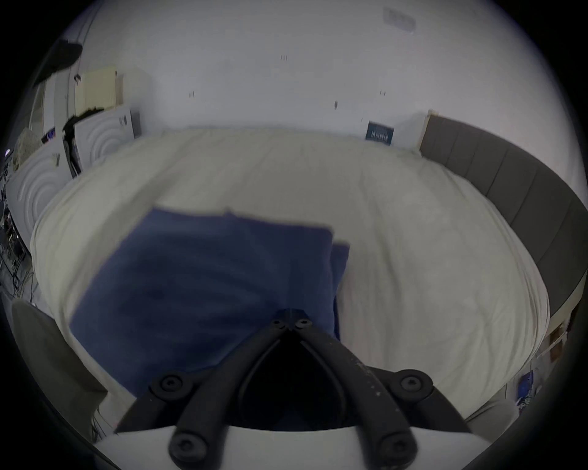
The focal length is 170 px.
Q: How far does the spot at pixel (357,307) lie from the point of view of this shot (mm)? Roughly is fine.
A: 148 mm.
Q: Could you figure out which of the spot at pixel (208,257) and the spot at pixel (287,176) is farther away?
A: The spot at pixel (287,176).
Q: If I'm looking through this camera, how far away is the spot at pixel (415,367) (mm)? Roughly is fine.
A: 99 mm.
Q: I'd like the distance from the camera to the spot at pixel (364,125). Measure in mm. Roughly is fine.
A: 887 mm.
